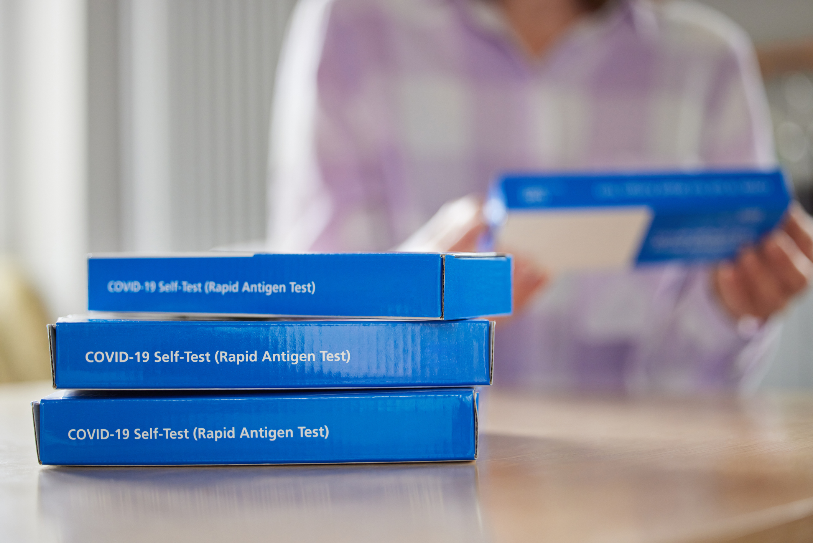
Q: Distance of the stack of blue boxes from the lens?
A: ~433 millimeters
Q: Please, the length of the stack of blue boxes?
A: ~174 millimeters
